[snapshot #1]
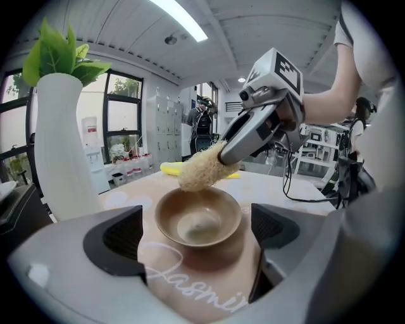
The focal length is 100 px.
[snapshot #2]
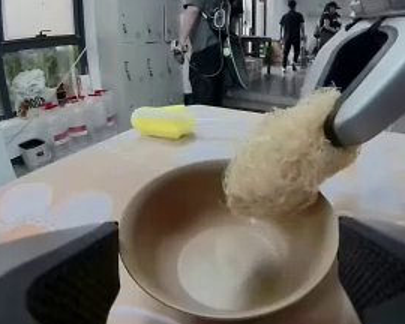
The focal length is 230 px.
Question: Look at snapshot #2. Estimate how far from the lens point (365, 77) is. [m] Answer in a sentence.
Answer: Along the camera's viewing axis, point (365, 77) is 0.10m out.

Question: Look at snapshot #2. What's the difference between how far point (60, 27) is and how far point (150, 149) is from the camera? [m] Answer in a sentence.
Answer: The depth of point (60, 27) exceeds that of point (150, 149) by 1.73m.

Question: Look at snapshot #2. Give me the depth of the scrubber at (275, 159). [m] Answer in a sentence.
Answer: Looking through the camera, the scrubber at (275, 159) is about 0.11m away.

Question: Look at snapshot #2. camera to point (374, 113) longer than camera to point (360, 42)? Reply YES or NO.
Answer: NO

